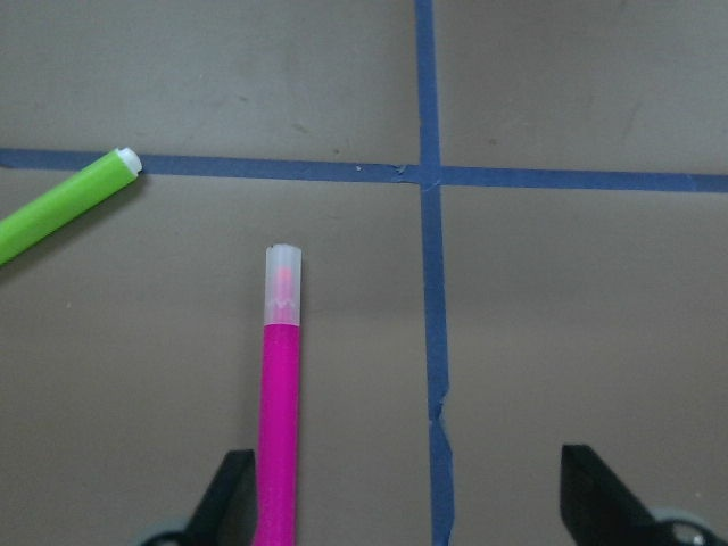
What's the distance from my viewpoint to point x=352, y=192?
25.5 cm
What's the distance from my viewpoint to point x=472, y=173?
26.2 cm
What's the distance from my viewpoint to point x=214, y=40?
27.0 cm
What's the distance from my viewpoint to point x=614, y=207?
26.4 cm
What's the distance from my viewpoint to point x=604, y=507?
12.0 cm
